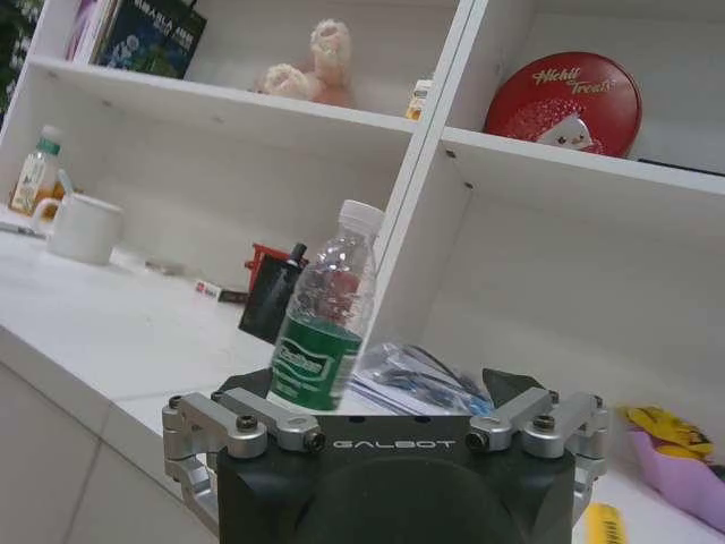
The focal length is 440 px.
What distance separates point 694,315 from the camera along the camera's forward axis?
635 mm

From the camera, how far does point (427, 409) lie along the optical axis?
50.0 cm

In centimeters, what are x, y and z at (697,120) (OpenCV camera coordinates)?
(51.0, -23.3, 66.3)

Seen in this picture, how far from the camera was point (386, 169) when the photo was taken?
82.8cm

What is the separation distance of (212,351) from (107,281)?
0.256 m

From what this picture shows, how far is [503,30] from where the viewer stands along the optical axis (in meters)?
0.660

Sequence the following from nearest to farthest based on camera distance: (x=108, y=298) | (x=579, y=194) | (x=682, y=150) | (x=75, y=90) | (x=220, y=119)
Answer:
(x=108, y=298)
(x=579, y=194)
(x=682, y=150)
(x=220, y=119)
(x=75, y=90)

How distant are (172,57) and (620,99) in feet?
3.263

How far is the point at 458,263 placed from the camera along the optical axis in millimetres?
786

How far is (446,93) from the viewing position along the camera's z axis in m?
0.577

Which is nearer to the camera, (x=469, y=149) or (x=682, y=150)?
(x=469, y=149)

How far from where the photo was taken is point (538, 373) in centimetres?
71.0

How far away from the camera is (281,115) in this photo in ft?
2.343

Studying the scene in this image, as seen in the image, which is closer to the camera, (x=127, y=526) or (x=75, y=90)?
(x=127, y=526)

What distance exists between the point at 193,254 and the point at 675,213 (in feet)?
3.031

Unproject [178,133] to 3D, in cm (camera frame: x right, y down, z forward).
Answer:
(-45.6, -35.8, 111.0)

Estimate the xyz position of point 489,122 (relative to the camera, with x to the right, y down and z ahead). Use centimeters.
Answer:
(21.2, -24.7, 71.6)

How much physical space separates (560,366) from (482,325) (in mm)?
136

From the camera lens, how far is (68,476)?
29.8 centimetres

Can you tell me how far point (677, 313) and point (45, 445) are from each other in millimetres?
769

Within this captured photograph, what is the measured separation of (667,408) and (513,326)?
0.785 ft

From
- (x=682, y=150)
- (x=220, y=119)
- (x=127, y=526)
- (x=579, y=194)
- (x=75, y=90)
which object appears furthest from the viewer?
(x=75, y=90)

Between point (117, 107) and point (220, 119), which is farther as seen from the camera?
point (117, 107)
